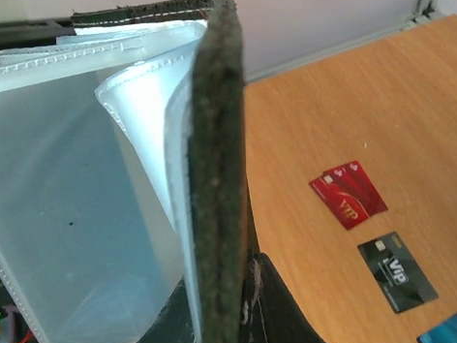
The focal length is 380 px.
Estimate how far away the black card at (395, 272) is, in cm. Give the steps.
Real span: about 5.1 cm
Endpoints: (377, 283), (414, 262)
Span in pixels = sqrt((414 - 377)^2 + (283 - 262)^2) = 43 px
Depth = focal length * real span / span in pixels = 380 * 5.1 / 43 = 45.1 cm
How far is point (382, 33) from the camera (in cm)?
74.5
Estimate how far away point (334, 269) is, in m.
0.45
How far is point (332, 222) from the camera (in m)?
0.49
